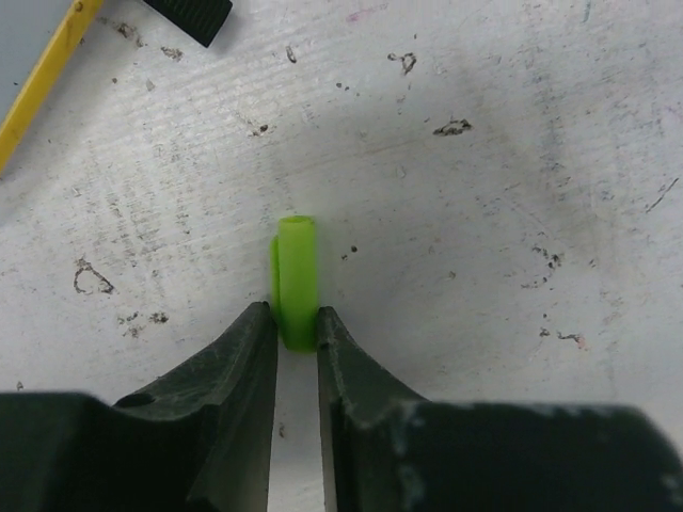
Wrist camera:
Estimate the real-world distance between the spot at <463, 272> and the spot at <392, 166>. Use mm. 41 millimeters.
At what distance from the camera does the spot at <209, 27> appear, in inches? 4.5 inches.
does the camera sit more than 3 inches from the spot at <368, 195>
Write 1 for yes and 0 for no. 1
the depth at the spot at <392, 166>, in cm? 14.1 centimeters.
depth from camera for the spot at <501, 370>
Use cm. 16.2 centimeters.
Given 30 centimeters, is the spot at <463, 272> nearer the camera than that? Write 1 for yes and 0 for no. 1
